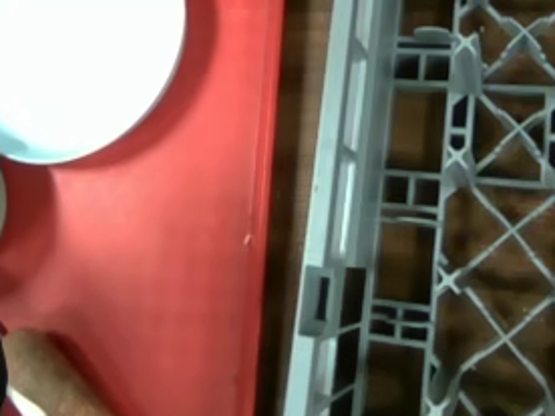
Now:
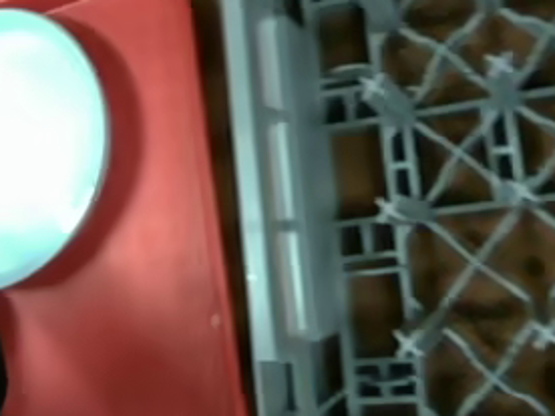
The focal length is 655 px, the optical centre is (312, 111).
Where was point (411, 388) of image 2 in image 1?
[423, 334]
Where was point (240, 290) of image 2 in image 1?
[282, 212]
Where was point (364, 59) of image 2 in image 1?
[448, 25]
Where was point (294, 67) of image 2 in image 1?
[383, 16]
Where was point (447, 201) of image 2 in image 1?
[493, 174]
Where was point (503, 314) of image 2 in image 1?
[521, 288]
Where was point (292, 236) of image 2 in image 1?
[351, 167]
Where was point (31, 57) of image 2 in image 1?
out of view
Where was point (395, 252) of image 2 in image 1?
[435, 208]
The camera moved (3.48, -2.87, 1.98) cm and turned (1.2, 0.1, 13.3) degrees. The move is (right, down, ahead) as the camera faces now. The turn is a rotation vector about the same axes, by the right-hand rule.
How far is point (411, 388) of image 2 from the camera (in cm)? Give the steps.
Match in image 1: (423, 334)
Lens distortion: small
Corrected for the turn = (423, 334) rotated by (-1.2, -0.1, -13.3) degrees = (473, 318)
Shift in y = 318 − 388 = -70 px
Pixels from centre = 318 − 111 = 207 px
Depth = (focal length × move down − pixels from centre × move ahead) / shift = (655 × (-2.87) − 207 × 1.98) / (-70) = (-1879.85 − 409.86) / (-70) = -2289.71 / (-70) = 32.7 cm
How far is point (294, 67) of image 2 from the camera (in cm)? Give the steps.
Match in image 1: (383, 16)
Lens distortion: small
Corrected for the turn = (383, 16) rotated by (-1.2, -0.1, -13.3) degrees = (360, 16)
Shift in x = 360 − 294 = 66 px
Pixels from centre = 360 − 312 = 48 px
Depth = (focal length × move right − pixels from centre × move ahead) / shift = (655 × 3.48 − 48 × 1.98) / 66 = (2279.4 − 95.04) / 66 = 2184.36 / 66 = 33.1 cm
